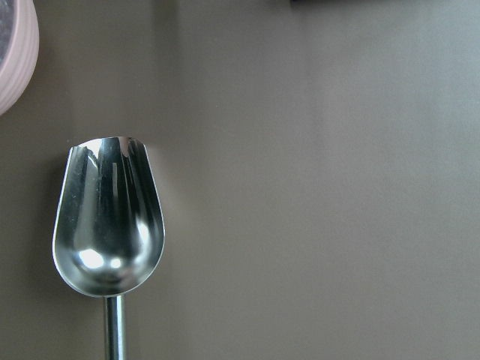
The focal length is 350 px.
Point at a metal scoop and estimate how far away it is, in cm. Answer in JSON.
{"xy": [109, 232], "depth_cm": 32.4}
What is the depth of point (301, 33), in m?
0.36
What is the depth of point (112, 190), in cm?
32.9
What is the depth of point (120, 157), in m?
0.34
